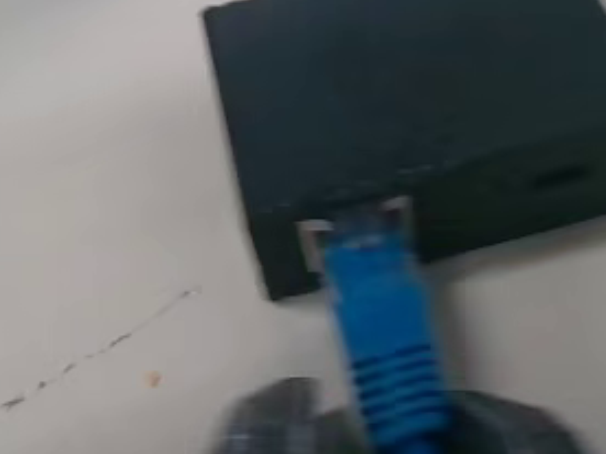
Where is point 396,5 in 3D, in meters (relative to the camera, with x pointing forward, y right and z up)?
(0.120, 0.013, 0.029)

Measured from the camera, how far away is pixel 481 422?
83 millimetres

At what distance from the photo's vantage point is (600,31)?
11.6cm

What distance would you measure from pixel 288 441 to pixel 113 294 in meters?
0.052

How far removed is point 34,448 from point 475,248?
0.064 m

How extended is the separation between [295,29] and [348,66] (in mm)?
10

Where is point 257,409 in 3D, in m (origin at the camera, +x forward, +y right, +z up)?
(0.085, -0.004, -0.018)

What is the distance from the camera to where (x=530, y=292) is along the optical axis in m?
0.114

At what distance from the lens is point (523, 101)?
0.110m

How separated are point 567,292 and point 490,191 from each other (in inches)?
0.67

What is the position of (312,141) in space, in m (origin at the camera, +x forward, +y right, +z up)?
(0.106, 0.001, 0.010)

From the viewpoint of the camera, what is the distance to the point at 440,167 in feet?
0.348

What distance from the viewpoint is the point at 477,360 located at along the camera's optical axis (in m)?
0.109

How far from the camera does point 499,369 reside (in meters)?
0.107

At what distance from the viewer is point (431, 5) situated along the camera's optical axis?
12.0 centimetres

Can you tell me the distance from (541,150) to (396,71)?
0.021 m

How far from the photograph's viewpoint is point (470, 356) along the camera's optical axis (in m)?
0.109
